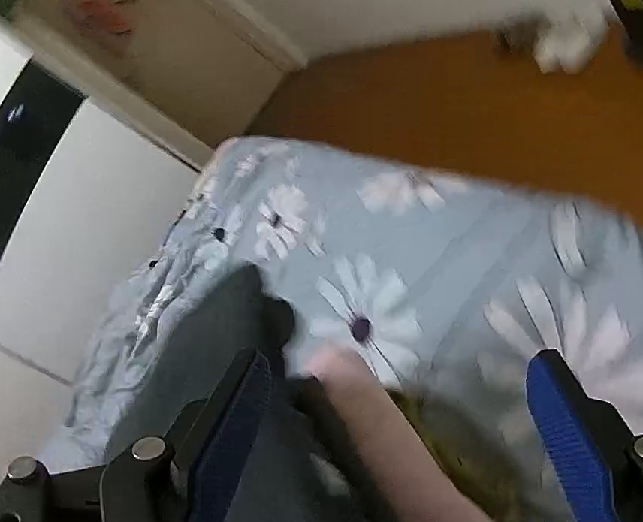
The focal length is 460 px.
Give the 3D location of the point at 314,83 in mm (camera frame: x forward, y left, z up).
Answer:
(2701, 66, 1083)

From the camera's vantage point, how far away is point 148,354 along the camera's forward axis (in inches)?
38.33

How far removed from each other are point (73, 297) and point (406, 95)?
1.560 meters

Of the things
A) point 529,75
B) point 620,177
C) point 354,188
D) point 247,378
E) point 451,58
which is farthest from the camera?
point 451,58

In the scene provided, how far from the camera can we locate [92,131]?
1.470 metres

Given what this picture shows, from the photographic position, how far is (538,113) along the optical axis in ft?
3.958

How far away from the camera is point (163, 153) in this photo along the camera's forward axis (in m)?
1.610

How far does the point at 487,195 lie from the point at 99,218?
4.908 feet

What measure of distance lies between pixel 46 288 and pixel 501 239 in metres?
1.659

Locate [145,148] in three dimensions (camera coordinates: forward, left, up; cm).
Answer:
(157.4, 65.6, 39.7)

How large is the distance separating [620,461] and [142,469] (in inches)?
3.38

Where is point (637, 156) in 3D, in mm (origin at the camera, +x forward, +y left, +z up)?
(891, -743, 245)

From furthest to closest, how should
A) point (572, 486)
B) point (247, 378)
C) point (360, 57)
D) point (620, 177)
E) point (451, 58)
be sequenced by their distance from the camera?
point (360, 57) → point (451, 58) → point (620, 177) → point (247, 378) → point (572, 486)

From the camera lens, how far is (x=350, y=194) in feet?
2.171

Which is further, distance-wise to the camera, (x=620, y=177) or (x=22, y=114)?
(x=22, y=114)

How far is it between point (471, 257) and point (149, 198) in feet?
4.760

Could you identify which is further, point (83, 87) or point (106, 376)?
point (83, 87)

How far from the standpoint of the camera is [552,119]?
1.154 metres

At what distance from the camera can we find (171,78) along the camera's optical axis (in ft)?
9.342

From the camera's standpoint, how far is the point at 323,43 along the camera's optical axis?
8.705ft

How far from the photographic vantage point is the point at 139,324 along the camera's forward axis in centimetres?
105.9

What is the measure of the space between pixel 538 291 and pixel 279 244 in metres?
0.476
